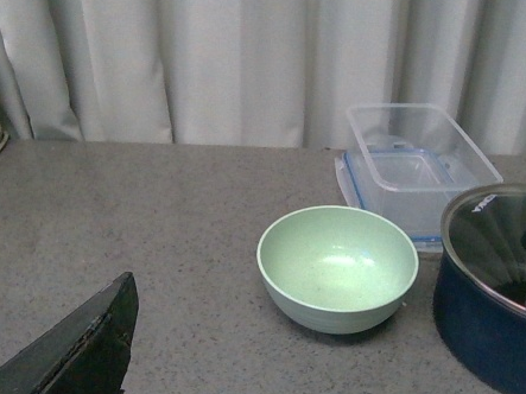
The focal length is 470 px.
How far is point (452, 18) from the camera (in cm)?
60.6
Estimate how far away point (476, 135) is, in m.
0.713
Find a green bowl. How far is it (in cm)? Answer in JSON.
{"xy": [337, 266], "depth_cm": 45.1}
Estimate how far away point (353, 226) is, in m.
0.451
